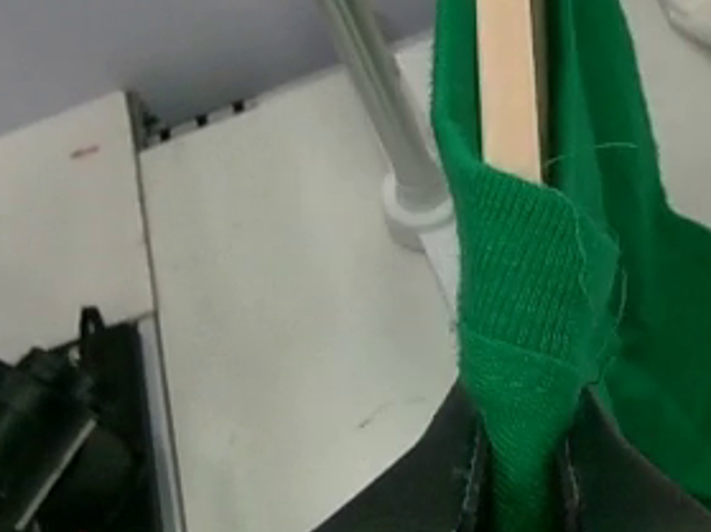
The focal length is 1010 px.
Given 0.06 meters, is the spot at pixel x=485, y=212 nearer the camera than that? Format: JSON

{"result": false}

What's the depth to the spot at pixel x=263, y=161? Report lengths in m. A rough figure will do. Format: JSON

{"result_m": 0.72}

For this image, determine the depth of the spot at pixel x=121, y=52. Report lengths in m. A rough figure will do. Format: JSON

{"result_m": 0.75}

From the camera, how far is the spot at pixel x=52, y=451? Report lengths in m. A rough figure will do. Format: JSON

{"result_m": 0.53}

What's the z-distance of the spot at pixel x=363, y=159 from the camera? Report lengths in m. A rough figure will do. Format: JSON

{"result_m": 0.69}

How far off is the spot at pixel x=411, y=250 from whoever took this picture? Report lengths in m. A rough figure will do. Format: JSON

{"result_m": 0.65}

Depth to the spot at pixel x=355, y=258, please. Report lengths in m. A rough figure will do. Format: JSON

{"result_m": 0.66}

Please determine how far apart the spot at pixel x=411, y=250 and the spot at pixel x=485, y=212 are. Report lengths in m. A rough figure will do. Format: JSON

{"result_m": 0.53}

